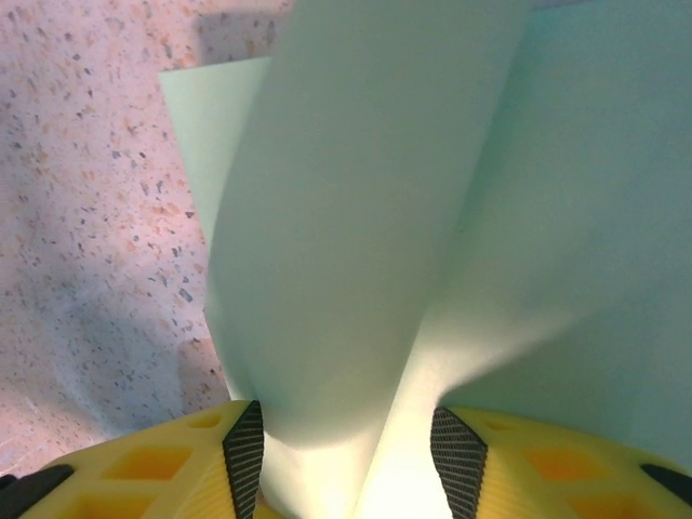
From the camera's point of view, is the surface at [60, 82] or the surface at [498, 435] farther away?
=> surface at [60, 82]
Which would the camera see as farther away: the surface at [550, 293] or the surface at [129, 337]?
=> surface at [129, 337]
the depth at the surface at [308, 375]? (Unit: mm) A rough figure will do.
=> 102
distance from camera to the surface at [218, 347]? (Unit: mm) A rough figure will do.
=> 117
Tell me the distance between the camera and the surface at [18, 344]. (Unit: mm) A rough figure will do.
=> 189
